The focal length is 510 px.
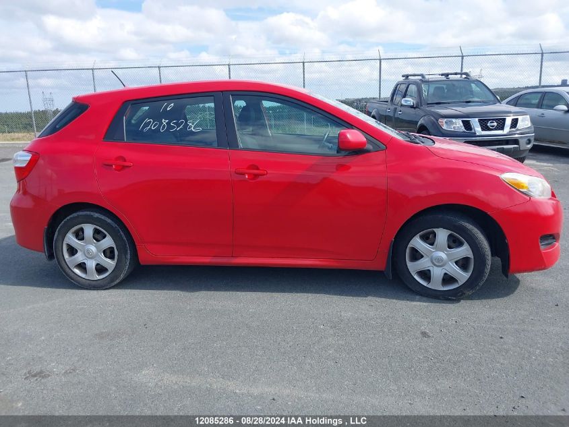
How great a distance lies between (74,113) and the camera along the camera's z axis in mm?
4522

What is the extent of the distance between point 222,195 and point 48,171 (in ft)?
5.07

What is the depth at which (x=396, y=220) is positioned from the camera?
160 inches

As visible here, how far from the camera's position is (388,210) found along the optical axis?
4.04m

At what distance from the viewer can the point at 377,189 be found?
13.2ft

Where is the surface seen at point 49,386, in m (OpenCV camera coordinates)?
(-1.40, 1.03, 3.04)

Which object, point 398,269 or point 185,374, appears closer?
point 185,374

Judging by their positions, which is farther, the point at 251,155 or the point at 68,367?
the point at 251,155

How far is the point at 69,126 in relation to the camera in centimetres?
447

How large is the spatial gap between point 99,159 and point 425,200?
106 inches

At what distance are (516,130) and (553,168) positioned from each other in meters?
1.97

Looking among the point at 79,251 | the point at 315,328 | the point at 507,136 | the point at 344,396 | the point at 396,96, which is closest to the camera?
the point at 344,396

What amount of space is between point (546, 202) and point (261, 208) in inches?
88.5

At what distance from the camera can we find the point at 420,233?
13.4ft

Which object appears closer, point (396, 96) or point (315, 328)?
point (315, 328)

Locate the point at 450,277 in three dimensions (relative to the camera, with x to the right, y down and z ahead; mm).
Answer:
(1340, 516, 4126)

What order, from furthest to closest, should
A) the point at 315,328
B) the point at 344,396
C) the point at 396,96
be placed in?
the point at 396,96, the point at 315,328, the point at 344,396

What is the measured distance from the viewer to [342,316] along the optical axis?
12.7 feet

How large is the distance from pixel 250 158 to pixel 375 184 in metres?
1.03

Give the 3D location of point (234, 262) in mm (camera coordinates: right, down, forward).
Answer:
(-426, 412, 4340)

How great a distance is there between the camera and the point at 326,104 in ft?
13.9

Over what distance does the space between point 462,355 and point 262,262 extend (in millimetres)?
1743

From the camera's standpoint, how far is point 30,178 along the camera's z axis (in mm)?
4463
